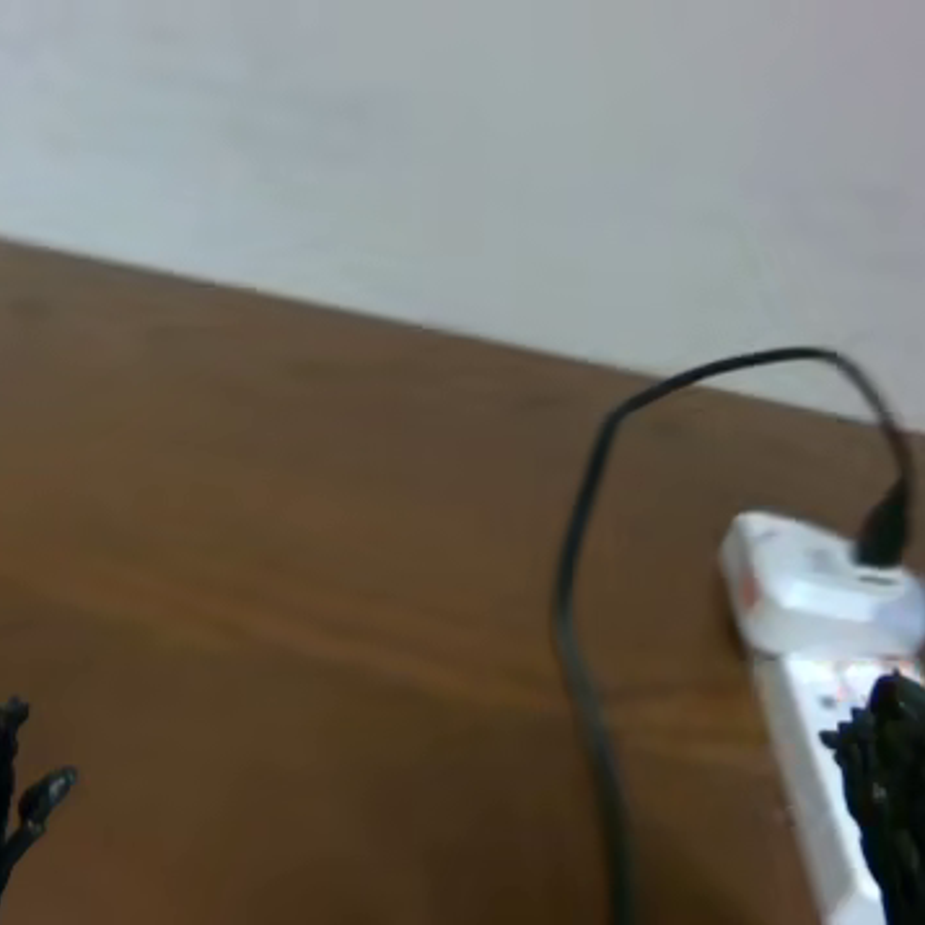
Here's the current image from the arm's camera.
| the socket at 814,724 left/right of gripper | right |
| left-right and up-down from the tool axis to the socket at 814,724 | 147 mm to the right, 146 mm down |
